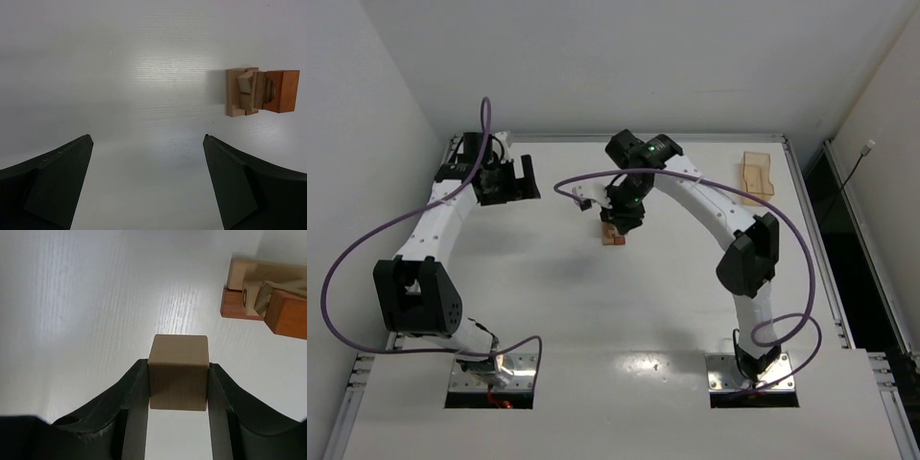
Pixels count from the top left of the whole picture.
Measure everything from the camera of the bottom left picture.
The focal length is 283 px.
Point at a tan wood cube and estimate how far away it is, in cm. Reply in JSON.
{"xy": [178, 370], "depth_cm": 13.5}
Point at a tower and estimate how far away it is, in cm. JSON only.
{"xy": [283, 301], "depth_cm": 21.0}
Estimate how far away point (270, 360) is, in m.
0.341
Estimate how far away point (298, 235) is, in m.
0.290
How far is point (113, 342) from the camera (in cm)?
33.2
